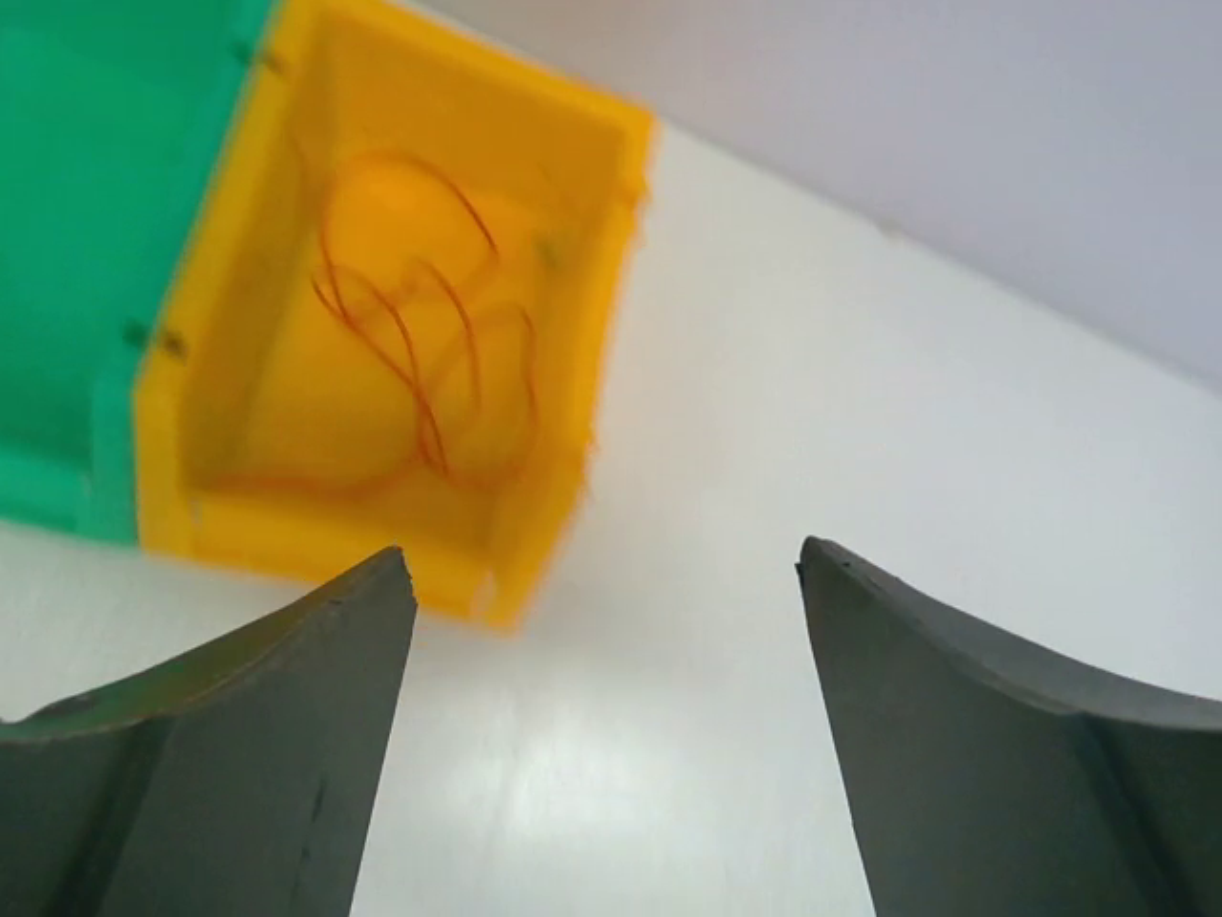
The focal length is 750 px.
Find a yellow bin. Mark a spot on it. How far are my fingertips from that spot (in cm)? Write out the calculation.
Where the fingertips would meet: pixel (606, 557), depth: about 14.9 cm
Yellow bin: pixel (371, 373), depth: about 28.4 cm
Ahead = object depth - fingertip depth = 28.4 - 14.9 = 13.5 cm
Right of the fingertips: about -9.1 cm
Down from the fingertips: about -5.4 cm
Straight-line distance = sqrt(ahead^2 + right^2 + down^2) = sqrt(13.5^2 + (-9.1)^2 + (-5.4)^2) = 17.2 cm
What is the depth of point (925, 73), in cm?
28.4
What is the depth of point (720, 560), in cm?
31.8
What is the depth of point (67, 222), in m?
0.262
